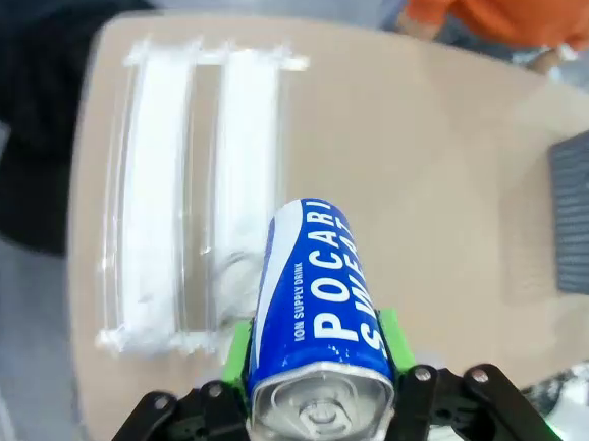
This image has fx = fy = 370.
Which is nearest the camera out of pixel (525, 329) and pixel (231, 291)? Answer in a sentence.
Between pixel (525, 329) and pixel (231, 291), the lens is nearest to pixel (231, 291).
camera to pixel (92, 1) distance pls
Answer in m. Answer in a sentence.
Looking through the camera, pixel (92, 1) is about 0.659 m away.
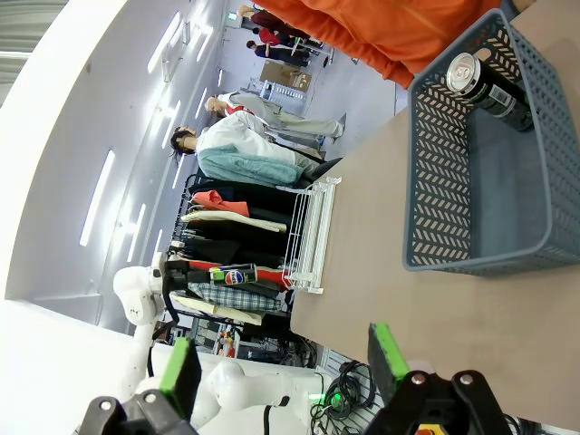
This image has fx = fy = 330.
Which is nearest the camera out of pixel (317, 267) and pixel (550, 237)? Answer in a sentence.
Between pixel (317, 267) and pixel (550, 237), the lens is nearest to pixel (550, 237).
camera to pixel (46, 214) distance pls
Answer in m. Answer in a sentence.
Looking through the camera, pixel (46, 214) is about 2.130 m away.
